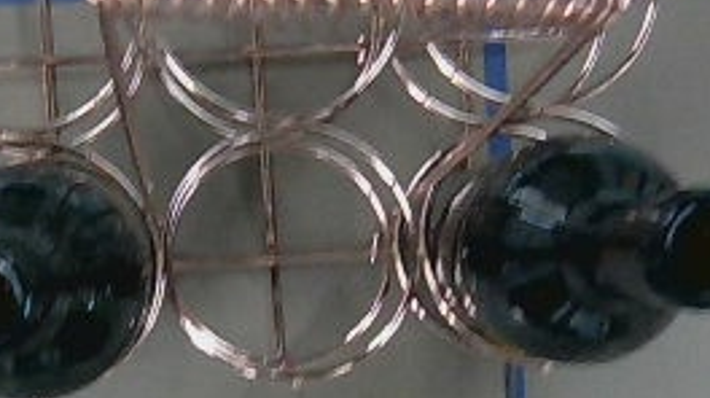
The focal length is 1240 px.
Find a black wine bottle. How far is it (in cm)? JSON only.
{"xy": [28, 264], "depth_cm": 27.7}
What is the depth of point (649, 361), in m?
0.540
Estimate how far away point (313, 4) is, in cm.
20.9
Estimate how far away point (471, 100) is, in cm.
52.8
